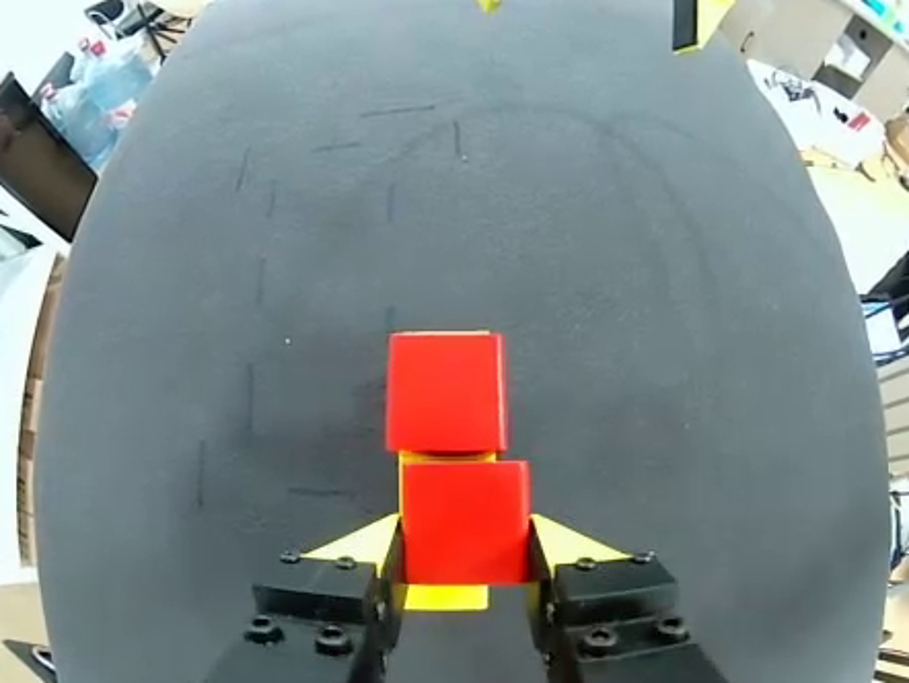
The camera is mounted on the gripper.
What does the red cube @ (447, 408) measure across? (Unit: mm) Best guess: 29 millimeters.
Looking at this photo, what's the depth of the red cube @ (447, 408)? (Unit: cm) 11 centimeters from the camera.
